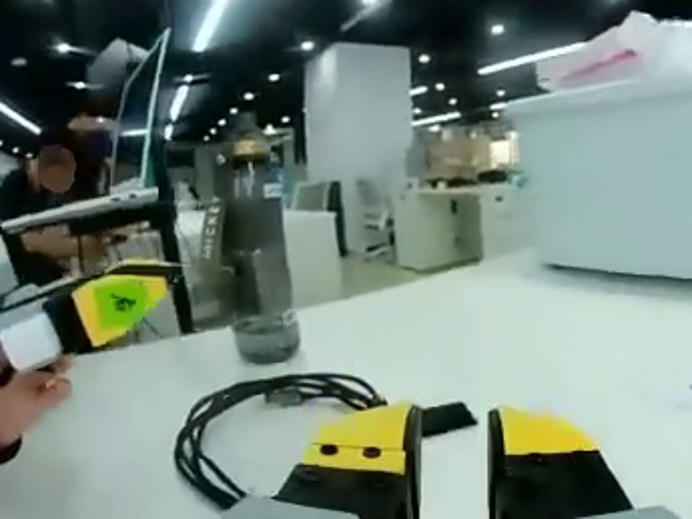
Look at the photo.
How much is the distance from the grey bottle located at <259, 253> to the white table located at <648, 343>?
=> 37.9 cm
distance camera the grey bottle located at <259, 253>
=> 41.0 cm
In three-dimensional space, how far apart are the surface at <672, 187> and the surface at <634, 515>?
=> 51.8 cm
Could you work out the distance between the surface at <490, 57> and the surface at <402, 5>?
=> 137.2 cm
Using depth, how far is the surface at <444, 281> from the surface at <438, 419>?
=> 40.3 cm
